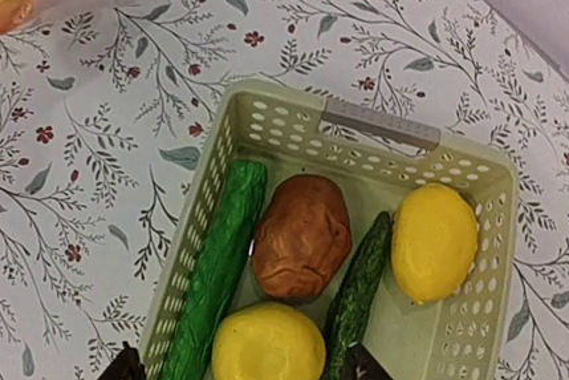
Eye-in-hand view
> If I push the basket at pixel (438, 348) from its right side, will it move away from the centre or toward the centre of the photo?
Options: away from the centre | toward the centre
toward the centre
> To move the basket at pixel (438, 348) toward the frame edge it is already nearest, should the wrist yaw right or left?
Options: left | right
left
